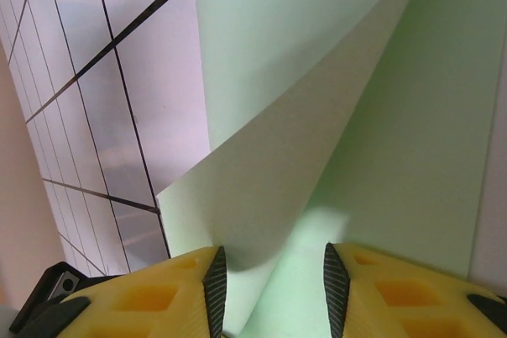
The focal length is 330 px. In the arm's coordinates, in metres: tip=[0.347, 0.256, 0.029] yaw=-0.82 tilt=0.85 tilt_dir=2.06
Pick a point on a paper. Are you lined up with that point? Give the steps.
Paper: at (403, 145)
Spot straight below the gripper: (314, 240)
Gap right in the image: about 0.026 m
Gap up in the image: about 0.036 m
Image right, in the arm's axes = (cos(yaw), sin(yaw)) = (cos(-0.82), sin(-0.82)) = (0.682, -0.731)
Image up, in the arm's axes = (-sin(yaw), cos(yaw)) = (0.731, 0.682)
Move = gap right * image right + gap up * image up = 0.026 * (0.682, -0.731) + 0.036 * (0.731, 0.682) = (0.044, 0.006) m
Goal = tip + move = (0.347, 0.256) + (0.044, 0.006) = (0.391, 0.262) m
Length of the move = sqrt(0.044^2 + 0.006^2) = 0.044 m
Lined up (within 0.02 m)? 0.044 >= 0.02, so no
